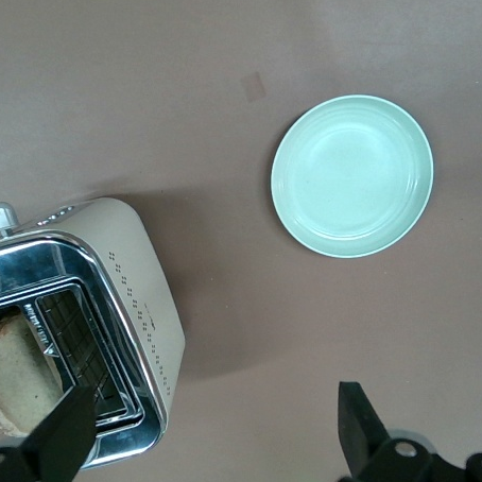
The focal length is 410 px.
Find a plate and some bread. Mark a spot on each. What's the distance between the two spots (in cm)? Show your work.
Plate: at (351, 176), depth ≈ 51.6 cm
Bread: at (16, 391), depth ≈ 35.9 cm
Gap in the image plane ≈ 39.7 cm
Depth gap = 51.6 - 35.9 = 15.7 cm
Straight-line distance = sqrt(gap in the image plane^2 + depth gap^2) = sqrt(39.7^2 + 15.7^2) = 42.7 cm
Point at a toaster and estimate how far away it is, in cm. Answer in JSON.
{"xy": [78, 270], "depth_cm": 35.4}
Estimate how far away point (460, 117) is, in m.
0.507
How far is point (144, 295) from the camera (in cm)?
43.6
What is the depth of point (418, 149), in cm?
49.9
